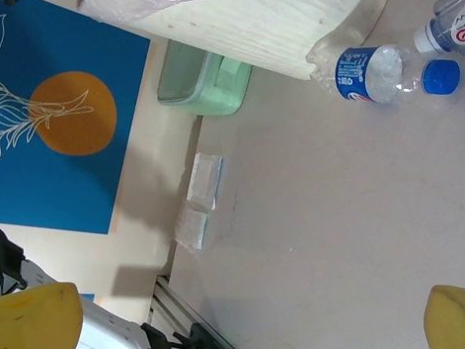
If the robot turns its camera a little to the left, does the blue cap at (x=441, y=74) move toward the middle of the view?
Answer:
No.
Would you be wrong to say the white cap at (x=426, y=44) is in neither the centre nor the right of the picture?
Answer:
Yes.
